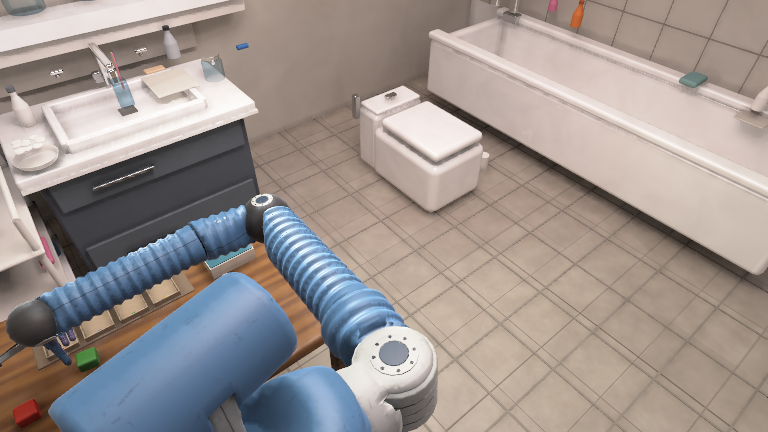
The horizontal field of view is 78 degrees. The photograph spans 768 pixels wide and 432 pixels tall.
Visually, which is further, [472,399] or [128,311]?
[472,399]

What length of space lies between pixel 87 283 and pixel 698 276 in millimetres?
2702

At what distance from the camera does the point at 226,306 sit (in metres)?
0.461

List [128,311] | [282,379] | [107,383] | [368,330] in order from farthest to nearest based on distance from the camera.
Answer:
[128,311], [368,330], [282,379], [107,383]

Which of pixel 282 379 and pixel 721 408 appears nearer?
pixel 282 379

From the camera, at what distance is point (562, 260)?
2.543 m

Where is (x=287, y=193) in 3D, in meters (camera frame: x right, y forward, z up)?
(-0.591, 2.917, 0.138)

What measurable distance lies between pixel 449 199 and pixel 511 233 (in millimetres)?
404

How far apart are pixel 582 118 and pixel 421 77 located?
174.7 cm

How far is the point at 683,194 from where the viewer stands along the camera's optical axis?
7.774 ft

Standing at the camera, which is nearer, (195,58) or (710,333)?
(710,333)

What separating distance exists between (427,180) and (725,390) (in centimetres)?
164.4

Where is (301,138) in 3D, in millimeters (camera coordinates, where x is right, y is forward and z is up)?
(-583, 3364, 547)

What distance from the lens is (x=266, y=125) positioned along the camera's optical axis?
10.890ft

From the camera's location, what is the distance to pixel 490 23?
11.637ft

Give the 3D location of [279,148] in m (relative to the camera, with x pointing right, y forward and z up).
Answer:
(-0.718, 3.272, 0.464)

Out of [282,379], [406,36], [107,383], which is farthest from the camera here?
[406,36]

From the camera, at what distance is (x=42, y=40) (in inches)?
81.57

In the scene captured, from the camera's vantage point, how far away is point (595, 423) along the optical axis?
190.4 centimetres

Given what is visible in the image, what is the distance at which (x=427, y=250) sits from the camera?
2.586 meters

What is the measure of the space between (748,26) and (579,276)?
5.387 ft

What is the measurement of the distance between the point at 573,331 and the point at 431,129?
1290 mm

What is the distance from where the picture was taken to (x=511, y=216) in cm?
279.2
